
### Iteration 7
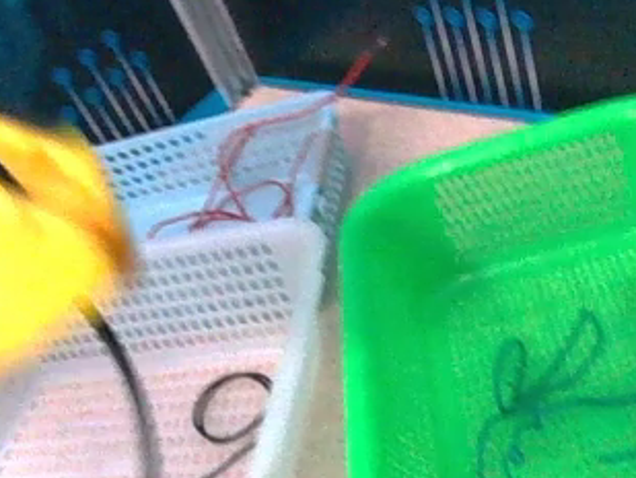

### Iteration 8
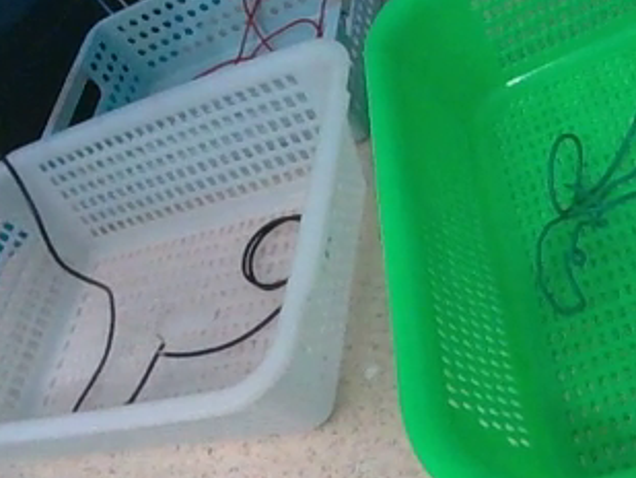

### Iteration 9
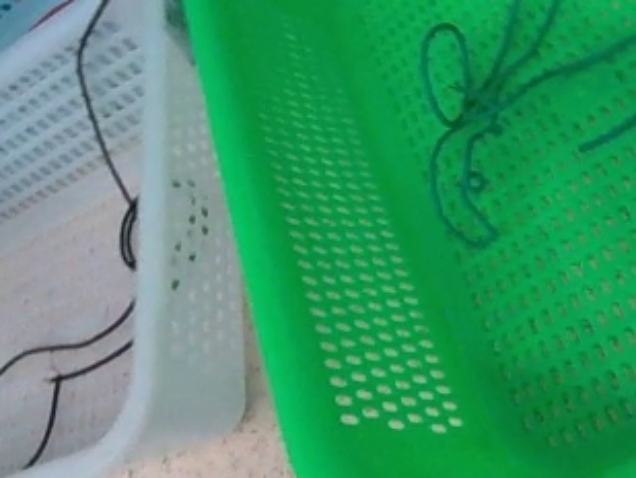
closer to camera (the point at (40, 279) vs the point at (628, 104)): The point at (628, 104)
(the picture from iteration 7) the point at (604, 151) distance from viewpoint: 21.9 inches
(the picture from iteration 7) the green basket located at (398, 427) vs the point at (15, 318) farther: The green basket located at (398, 427)
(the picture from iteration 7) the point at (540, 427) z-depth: 19.3 inches
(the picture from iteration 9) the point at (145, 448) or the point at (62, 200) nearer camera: The point at (145, 448)
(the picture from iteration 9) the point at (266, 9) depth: 16.4 inches
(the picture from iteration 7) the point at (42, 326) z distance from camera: 6.3 inches
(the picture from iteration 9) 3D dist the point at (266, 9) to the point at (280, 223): 5.9 inches
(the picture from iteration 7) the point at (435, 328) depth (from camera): 22.8 inches
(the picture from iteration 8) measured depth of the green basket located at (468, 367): 14.6 inches
